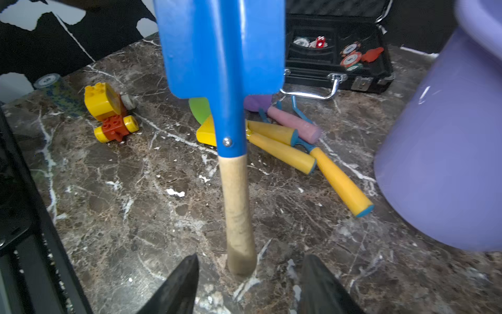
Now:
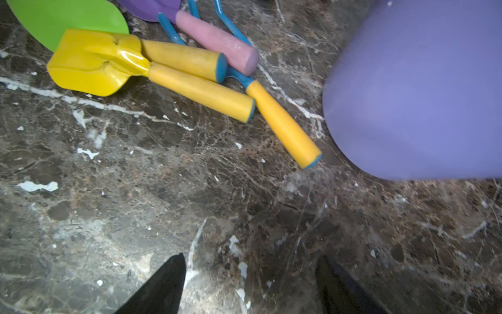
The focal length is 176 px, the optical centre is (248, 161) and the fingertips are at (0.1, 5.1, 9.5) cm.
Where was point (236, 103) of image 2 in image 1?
[302, 160]
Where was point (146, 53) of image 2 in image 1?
[249, 127]
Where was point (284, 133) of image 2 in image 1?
[339, 185]
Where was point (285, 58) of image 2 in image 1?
[341, 135]
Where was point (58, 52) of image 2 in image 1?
[203, 124]
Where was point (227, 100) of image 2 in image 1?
[296, 157]
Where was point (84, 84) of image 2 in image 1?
[211, 141]
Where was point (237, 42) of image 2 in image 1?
[306, 123]
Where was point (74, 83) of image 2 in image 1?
[206, 140]
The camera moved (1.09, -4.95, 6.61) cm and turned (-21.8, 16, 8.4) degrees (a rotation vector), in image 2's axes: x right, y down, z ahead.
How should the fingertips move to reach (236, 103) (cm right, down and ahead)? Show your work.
In image 1: (302, 160)
Lens distortion: small, but non-square pixels can throw off triangulation
Depth ≈ 17.1 cm
Right of the camera ≈ -1.2 cm
Down from the camera ≈ -5.2 cm
From the fingertips = (right, down, depth) - fingertips = (-1.2, -5.2, 17.1) - (0.1, 5.1, 9.5) = (-1.3, -10.3, 7.6) cm
Between the fingers? no
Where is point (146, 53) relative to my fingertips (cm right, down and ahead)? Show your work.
In image 1: (249, 127)
Lens distortion: small
Corrected for the turn = (249, 127) rotated by (21.8, -16, -8.4) degrees = (182, 48)
Shift in x = 182 - 146 = 36 px
Pixels from centre = 182 - 248 = -66 px
Depth = (focal length * move right - pixels from centre * move ahead) / shift = (176 * 1.09 - (-66) * 6.61) / 36 = (191.84 - (-436.26)) / 36 = 628.1 / 36 = 17.4 cm
Right of the camera ≈ -10.1 cm
Down from the camera ≈ -9.9 cm
From the fingertips = (right, down, depth) - fingertips = (-10.1, -9.9, 17.4) - (0.1, 5.1, 9.5) = (-10.2, -15.0, 7.9) cm
Between the fingers? no
